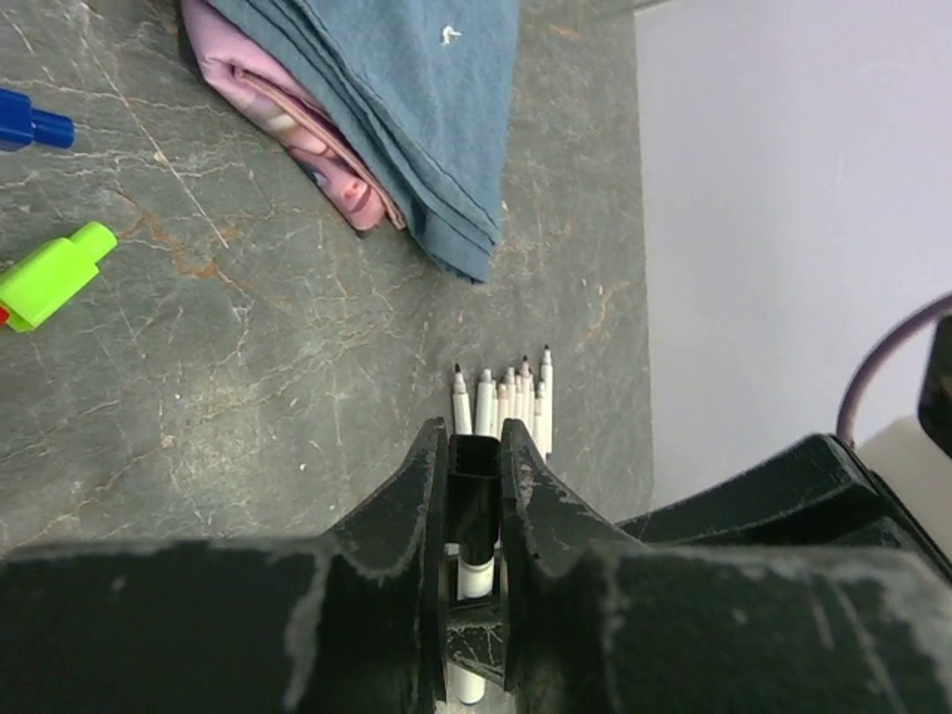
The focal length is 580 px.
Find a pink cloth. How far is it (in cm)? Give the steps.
Pixel: (243, 73)
Edge pixels: (271, 135), (310, 96)
Apparent size = √((310 − 271)² + (135 − 96)²) = 55 px
Real size ≈ 2.1 cm
Depth = focal length × real size ÷ apparent size = 580 × 2.1 ÷ 55 = 22.1 cm
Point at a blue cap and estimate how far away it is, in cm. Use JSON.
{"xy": [24, 125], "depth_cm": 14.7}
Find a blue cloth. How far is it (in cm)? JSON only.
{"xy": [418, 103], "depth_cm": 24.9}
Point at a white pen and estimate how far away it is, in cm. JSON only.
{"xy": [461, 400], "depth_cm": 34.0}
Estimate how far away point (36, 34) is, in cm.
16.0
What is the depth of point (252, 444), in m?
0.22
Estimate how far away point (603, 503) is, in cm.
56.9
